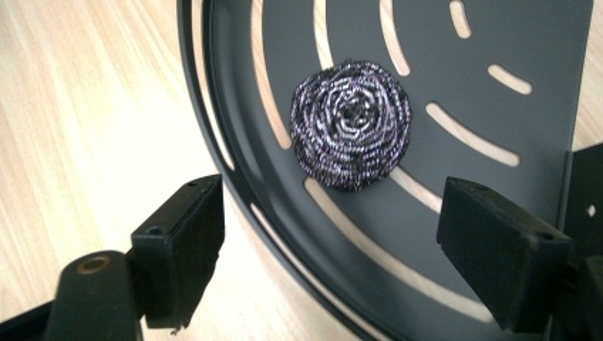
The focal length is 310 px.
Distance (the slotted tray floor at pixel (498,43), the spot at (450,135)): 0.06 m
range the spot at (273,97) to the spot at (470,294): 0.15 m
the slotted tray floor at pixel (498,43) depth value: 0.17 m
the spot at (323,144) observed depth: 0.14 m
camera range to the spot at (222,84): 0.19 m
distant one of the spot at (23,232), the spot at (471,259): The spot at (23,232)
the spot at (450,135) depth: 0.17 m
